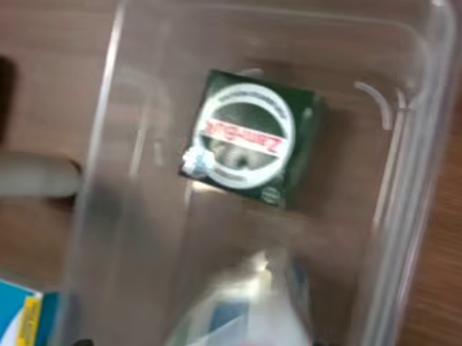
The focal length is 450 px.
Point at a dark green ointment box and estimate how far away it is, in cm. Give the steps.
Position in the image: (249, 148)
Opposite edges: (196, 118), (310, 154)
Size in pixels = sqrt((310 - 196)^2 + (154 - 118)^2) = 120 px
Physical size: about 6.5 cm
Distance = focal length * physical size / size in pixels = 450 * 6.5 / 120 = 24.4 cm
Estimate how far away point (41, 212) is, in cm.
32.0
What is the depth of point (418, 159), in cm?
23.8
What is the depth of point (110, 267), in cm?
30.0
